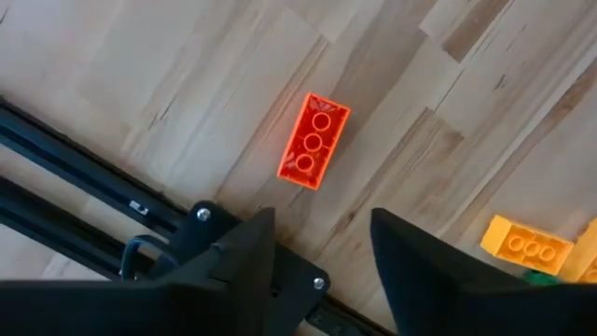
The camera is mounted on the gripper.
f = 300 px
> Distance the end effector must still advance to draw level with the orange-red block seen at 324,115?
4.8 inches.
> how far sideways is the yellow block seen at 517,243 from the tool tip
Right by 6.9 inches.
> How far ahead of the fingertips is the yellow block seen at 517,243, measured along the gripper's pointing direction?
4.9 inches.
